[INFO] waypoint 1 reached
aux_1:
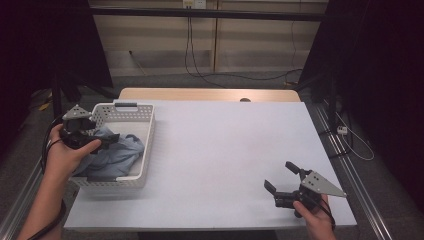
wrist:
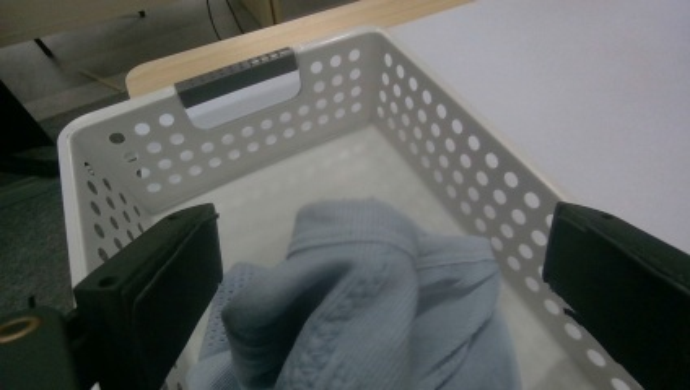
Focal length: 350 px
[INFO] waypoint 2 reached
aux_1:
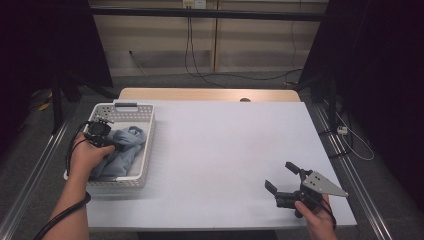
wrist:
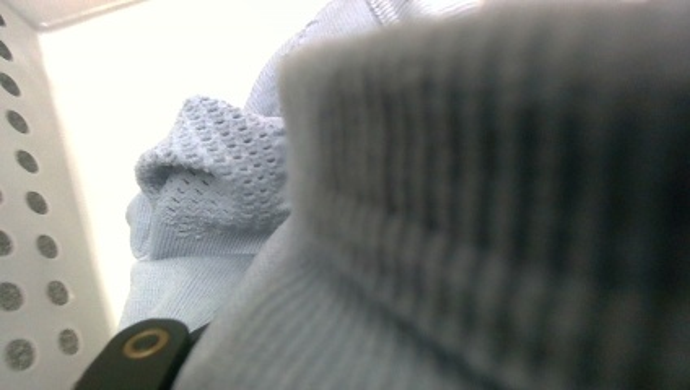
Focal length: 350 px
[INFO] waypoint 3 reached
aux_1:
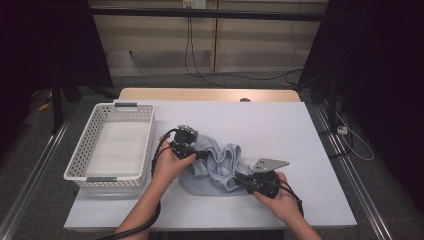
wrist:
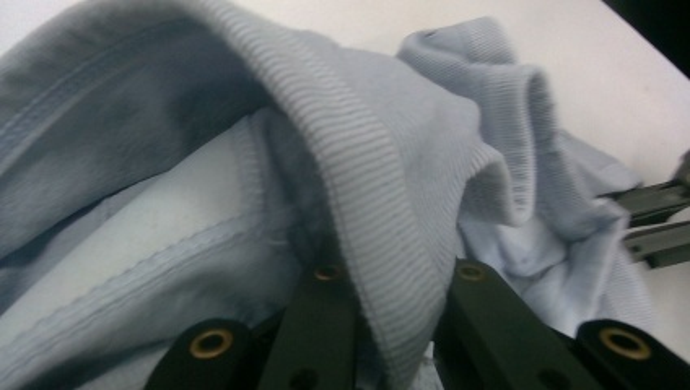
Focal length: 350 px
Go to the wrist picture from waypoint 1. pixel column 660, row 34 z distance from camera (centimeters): 39
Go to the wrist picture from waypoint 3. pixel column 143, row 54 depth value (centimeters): 8
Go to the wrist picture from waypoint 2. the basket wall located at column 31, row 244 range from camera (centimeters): 10
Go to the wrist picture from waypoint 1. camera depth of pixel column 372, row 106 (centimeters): 29
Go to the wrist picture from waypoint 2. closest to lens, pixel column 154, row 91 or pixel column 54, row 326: pixel column 54, row 326
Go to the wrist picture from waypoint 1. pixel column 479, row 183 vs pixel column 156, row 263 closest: pixel column 156, row 263
